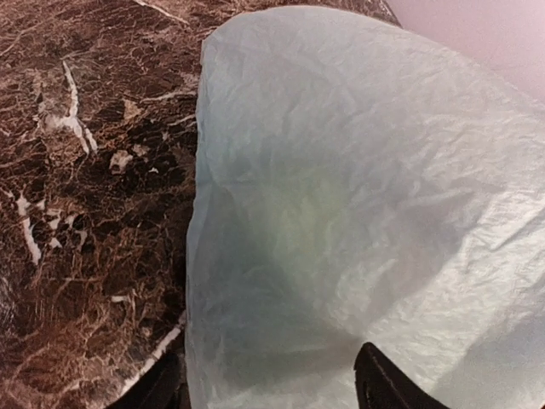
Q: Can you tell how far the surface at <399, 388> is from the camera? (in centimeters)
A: 6.1 cm
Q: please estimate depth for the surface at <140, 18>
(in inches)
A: 7.1 in
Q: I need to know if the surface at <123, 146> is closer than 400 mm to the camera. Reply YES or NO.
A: YES
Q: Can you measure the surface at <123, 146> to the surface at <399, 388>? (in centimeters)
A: 18.2 cm
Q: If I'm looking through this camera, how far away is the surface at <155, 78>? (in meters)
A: 0.183 m
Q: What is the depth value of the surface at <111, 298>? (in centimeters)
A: 14.6 cm
